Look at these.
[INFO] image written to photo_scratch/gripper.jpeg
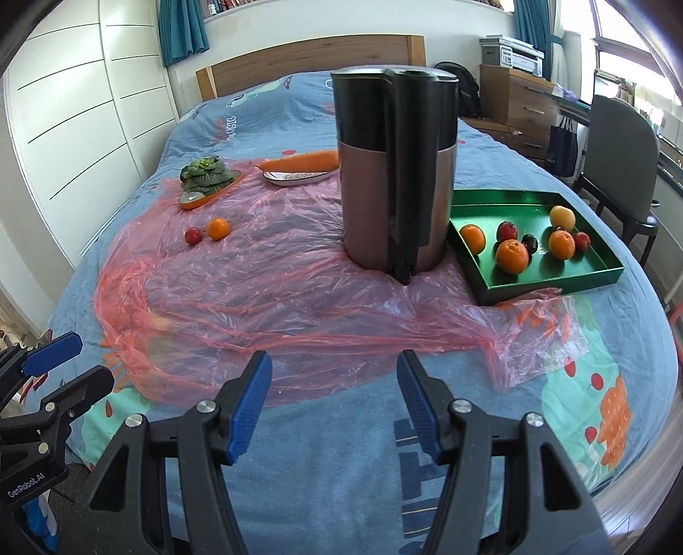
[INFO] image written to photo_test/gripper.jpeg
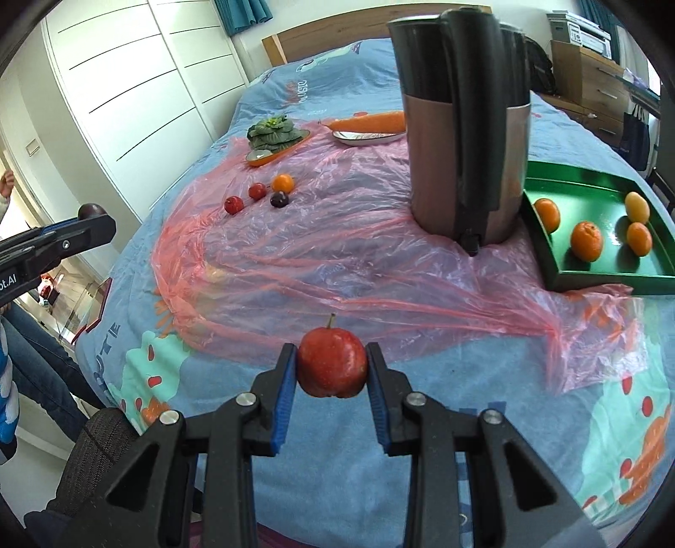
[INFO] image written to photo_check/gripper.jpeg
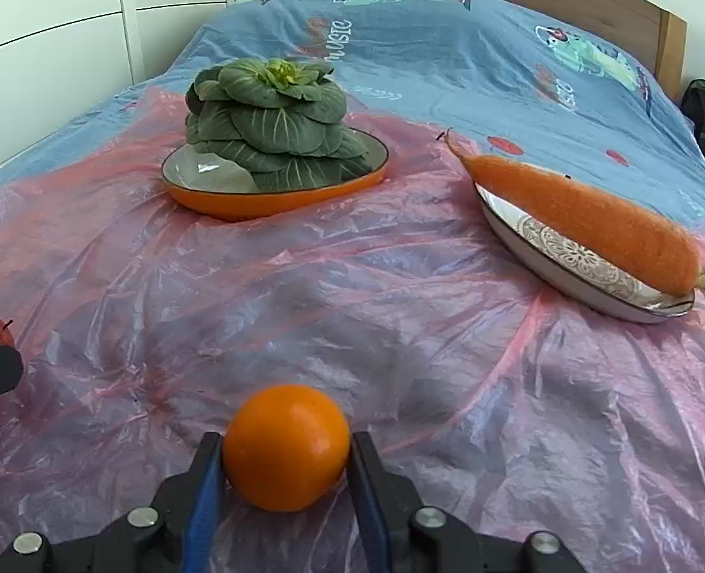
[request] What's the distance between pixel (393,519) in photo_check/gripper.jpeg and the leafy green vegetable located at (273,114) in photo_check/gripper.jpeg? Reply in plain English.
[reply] approx 9 inches
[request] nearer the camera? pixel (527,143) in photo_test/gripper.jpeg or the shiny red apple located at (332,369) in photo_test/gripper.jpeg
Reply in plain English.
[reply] The shiny red apple located at (332,369) in photo_test/gripper.jpeg is closer.
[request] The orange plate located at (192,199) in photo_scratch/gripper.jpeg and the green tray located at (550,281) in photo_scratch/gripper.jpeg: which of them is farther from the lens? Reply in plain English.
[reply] The orange plate is further away.
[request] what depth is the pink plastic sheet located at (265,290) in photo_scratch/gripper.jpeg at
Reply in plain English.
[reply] Approximately 12 inches.
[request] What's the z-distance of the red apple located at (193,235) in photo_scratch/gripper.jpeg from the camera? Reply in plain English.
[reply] About 17 inches.
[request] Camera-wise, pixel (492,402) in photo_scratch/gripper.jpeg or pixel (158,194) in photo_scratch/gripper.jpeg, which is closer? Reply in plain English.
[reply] Pixel (492,402) in photo_scratch/gripper.jpeg is nearer the lens.
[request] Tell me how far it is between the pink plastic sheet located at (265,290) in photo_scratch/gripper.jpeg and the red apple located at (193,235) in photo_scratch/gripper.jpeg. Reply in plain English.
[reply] My estimate is 9 inches.
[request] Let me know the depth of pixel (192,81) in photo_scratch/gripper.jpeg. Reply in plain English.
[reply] Approximately 50 inches.
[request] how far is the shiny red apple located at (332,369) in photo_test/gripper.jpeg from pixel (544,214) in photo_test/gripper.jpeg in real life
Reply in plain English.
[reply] Around 11 inches.
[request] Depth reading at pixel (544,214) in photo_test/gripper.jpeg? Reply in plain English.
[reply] It's 8 inches away.
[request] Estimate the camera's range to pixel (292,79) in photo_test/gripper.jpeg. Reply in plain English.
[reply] Estimated at 39 inches.
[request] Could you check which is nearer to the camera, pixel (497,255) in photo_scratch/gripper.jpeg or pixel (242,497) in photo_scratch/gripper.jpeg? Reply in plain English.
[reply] The nearer one is pixel (242,497) in photo_scratch/gripper.jpeg.
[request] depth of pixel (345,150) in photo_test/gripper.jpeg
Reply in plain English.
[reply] I'd estimate 17 inches.
